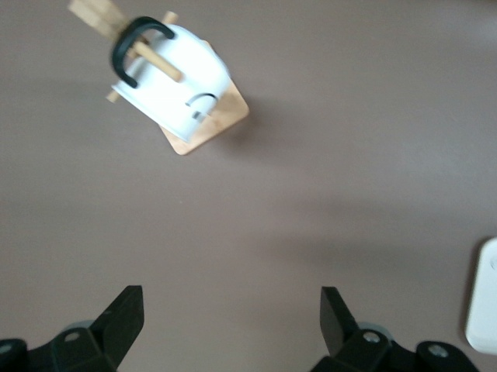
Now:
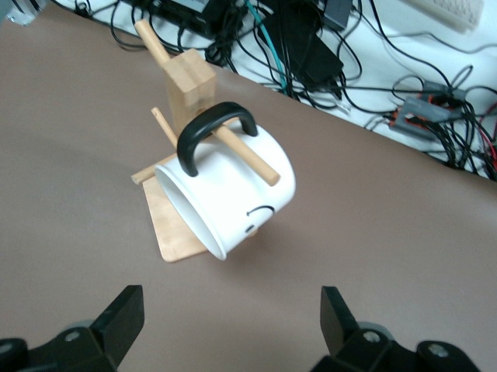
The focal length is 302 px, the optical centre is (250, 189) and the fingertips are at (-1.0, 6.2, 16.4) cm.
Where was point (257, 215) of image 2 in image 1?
[199, 103]
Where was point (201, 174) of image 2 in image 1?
[141, 84]
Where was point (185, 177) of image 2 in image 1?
[131, 90]
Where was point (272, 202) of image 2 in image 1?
[208, 89]
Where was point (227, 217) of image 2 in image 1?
[172, 112]
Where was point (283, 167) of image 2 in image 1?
[204, 58]
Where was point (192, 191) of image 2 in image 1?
[139, 100]
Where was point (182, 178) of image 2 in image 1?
[129, 92]
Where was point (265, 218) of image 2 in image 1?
[209, 103]
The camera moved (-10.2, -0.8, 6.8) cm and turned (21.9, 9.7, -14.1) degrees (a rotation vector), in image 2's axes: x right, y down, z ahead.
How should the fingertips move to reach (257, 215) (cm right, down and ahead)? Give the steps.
In image 1: (199, 103)
Lens distortion: small
Without the rotation = (199, 103) rotated by (-21.9, -9.7, 14.1) degrees = (156, 203)
Disparity in x = 156 - 257 = -101 px
Pixels from centre = 156 - 250 = -94 px
Depth = (focal length * move right - pixels from centre * move ahead) / disparity = (302 * (-10.2) - (-94) * 6.8) / (-101) = (-3080.4 - (-639.2)) / (-101) = -2441.2 / (-101) = 24.2 cm
Right of the camera = (x - centre x) * depth / focal length = (257 - 250) * 24.2 / 302 = 0.6 cm
Down from the camera = (y - centre y) * depth / focal length = (215 - 189) * 24.2 / 302 = 2.1 cm
From the fingertips = (right, down, depth) - fingertips = (0.6, 2.1, 24.2) - (-1.0, 6.2, 16.4) = (1.6, -4.1, 7.8) cm
Would the fingertips close on that exact spot? no
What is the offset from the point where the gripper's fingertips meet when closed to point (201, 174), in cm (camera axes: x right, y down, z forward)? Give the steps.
In image 1: (141, 84)
Lens distortion: small
Without the rotation = (141, 84) rotated by (-21.9, -9.7, 14.1) degrees = (105, 170)
Disparity in x = 105 - 201 = -96 px
Pixels from centre = 105 - 250 = -145 px
Depth = (focal length * move right - pixels from centre * move ahead) / disparity = (302 * (-10.2) - (-145) * 6.8) / (-96) = (-3080.4 - (-986)) / (-96) = -2094.4 / (-96) = 21.8 cm
Right of the camera = (x - centre x) * depth / focal length = (201 - 250) * 21.8 / 302 = -3.5 cm
Down from the camera = (y - centre y) * depth / focal length = (174 - 189) * 21.8 / 302 = -1.1 cm
From the fingertips = (right, down, depth) - fingertips = (-3.5, -1.1, 21.8) - (-1.0, 6.2, 16.4) = (-2.5, -7.3, 5.4) cm
Would the fingertips close on that exact spot? no
